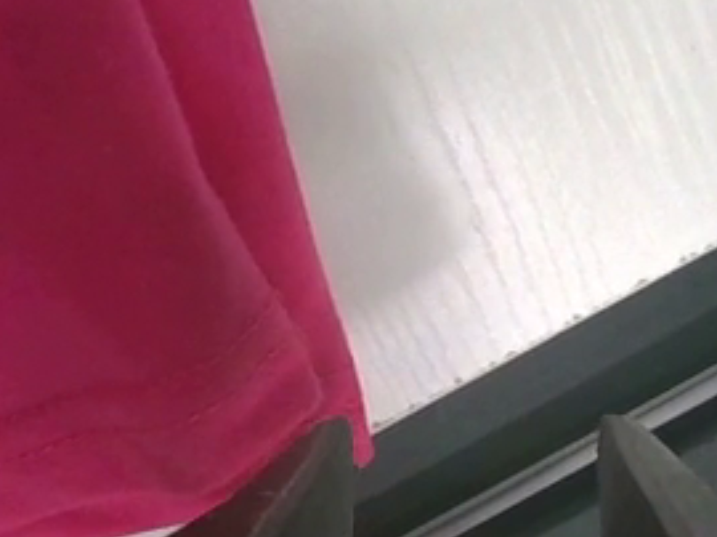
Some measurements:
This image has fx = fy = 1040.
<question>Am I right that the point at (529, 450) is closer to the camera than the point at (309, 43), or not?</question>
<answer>no</answer>
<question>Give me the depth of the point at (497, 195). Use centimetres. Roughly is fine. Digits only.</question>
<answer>18</answer>
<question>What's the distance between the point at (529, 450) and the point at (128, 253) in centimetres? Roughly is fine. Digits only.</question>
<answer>9</answer>
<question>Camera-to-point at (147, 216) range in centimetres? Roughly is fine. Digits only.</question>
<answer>15</answer>
